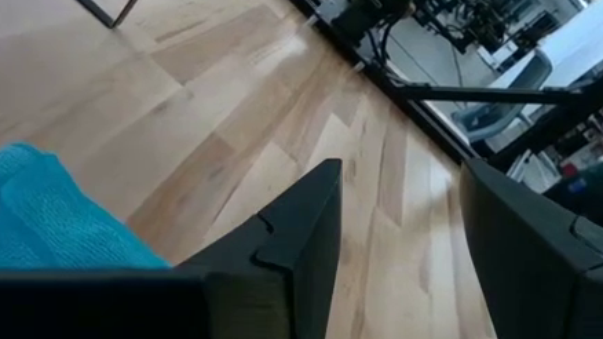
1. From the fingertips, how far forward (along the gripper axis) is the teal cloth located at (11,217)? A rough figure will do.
approximately 3in
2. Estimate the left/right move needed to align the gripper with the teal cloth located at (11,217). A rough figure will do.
left by 7in
